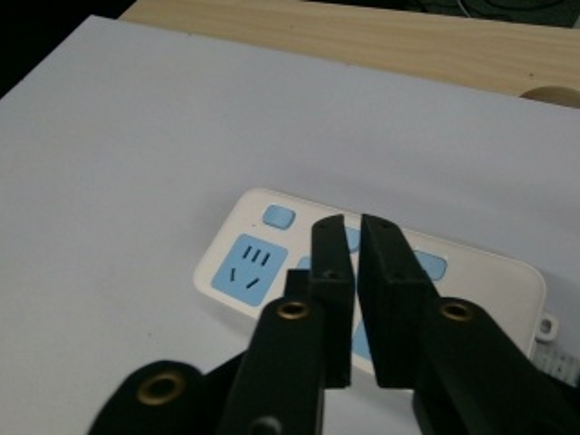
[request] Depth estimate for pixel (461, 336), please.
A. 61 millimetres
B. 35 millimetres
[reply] A. 61 millimetres
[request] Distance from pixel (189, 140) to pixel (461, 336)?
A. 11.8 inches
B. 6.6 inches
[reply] A. 11.8 inches
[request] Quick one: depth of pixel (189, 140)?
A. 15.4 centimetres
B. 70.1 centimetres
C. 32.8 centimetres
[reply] C. 32.8 centimetres
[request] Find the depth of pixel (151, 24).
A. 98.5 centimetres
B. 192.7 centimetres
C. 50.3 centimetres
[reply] C. 50.3 centimetres
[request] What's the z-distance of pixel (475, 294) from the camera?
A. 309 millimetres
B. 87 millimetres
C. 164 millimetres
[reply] C. 164 millimetres
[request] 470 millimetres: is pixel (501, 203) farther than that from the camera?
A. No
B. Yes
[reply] A. No
